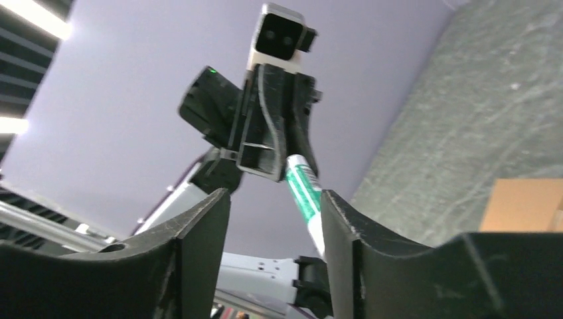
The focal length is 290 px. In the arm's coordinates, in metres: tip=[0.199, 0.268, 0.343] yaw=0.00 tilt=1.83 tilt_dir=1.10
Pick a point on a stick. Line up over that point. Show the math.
Stick: at (303, 190)
Spot straight below the gripper: below the image
Error right in the image ≈ 0.000 m
Error up in the image ≈ 0.025 m
Image right, in the arm's axes = (cos(yaw), sin(yaw)) = (cos(0.00), sin(0.00)) = (1.000, 0.000)
Image up, in the arm's axes = (-sin(yaw), cos(yaw)) = (0.000, 1.000)
Move = error right × image right + error up × image up = 0.000 × (1.000, 0.000) + 0.025 × (0.000, 1.000) = (0.000, 0.025) m
Target = tip + move = (0.199, 0.268) + (0.000, 0.025) = (0.199, 0.293) m
Distance to move = √(0.000² + 0.025²) = 0.025 m
Lined up already (within 0.02 m)? 0.025 ≥ 0.02, so no
